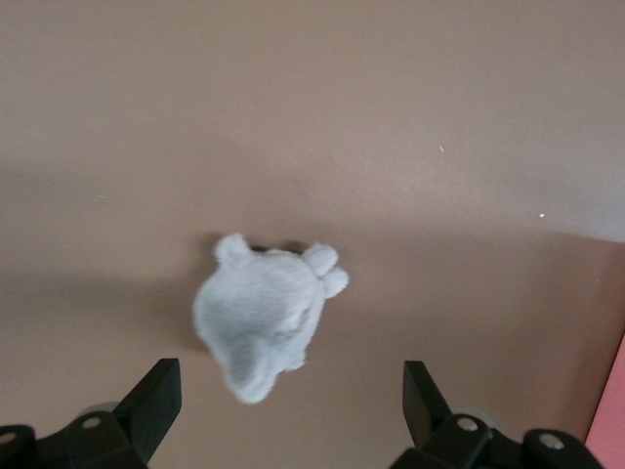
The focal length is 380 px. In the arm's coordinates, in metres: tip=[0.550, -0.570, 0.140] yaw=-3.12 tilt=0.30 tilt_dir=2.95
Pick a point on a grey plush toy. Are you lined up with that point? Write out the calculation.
Grey plush toy: pixel (262, 323)
Spot straight below the gripper: (263, 320)
Gap right in the picture: about -0.001 m
Gap up in the picture: about -0.003 m
Picture right, in the arm's axes = (cos(yaw), sin(yaw)) = (cos(-3.12), sin(-3.12)) = (-1.000, -0.022)
Picture up, in the arm's axes = (-sin(yaw), cos(yaw)) = (0.022, -1.000)
Move = gap right * picture right + gap up * picture up = -0.001 * (-1.000, -0.022) + (-0.003) * (0.022, -1.000) = (0.001, 0.003) m
Target = tip + move = (0.550, -0.570) + (0.001, 0.003) = (0.551, -0.567) m
Distance to move = sqrt(0.001^2 + 0.003^2) = 0.003 m
Lined up (within 0.02 m)? 0.003 < 0.02, so yes
